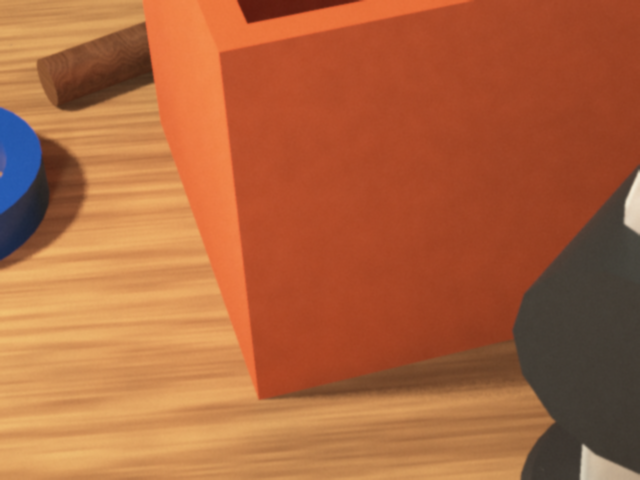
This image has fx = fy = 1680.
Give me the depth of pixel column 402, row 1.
Roughly 58.6cm.

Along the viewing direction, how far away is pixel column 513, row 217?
65.5cm, roughly.

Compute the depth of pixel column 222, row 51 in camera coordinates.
Depth: 56.9cm.

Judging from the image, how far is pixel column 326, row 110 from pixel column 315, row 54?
2.5cm or so.

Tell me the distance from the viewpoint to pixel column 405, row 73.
Estimated at 59.6cm.

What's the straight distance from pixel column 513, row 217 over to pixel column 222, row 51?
approx 14.9cm

